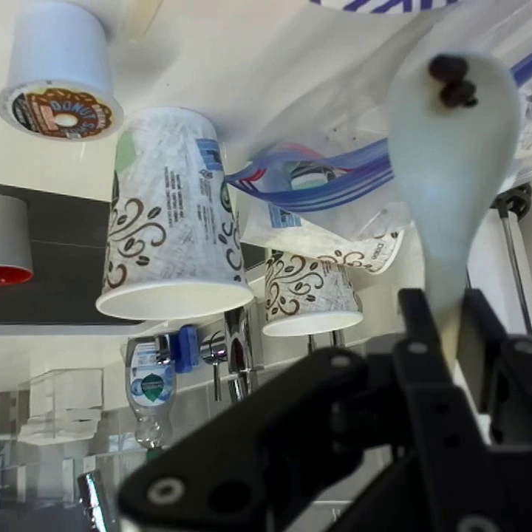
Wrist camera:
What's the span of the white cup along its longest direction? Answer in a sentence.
The span of the white cup along its longest direction is 12.6 centimeters.
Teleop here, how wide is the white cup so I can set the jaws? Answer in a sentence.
The physical width of the white cup comes out to 7.0 centimeters.
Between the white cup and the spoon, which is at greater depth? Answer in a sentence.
Of the white cup and the spoon, the more remote from the camera is the white cup.
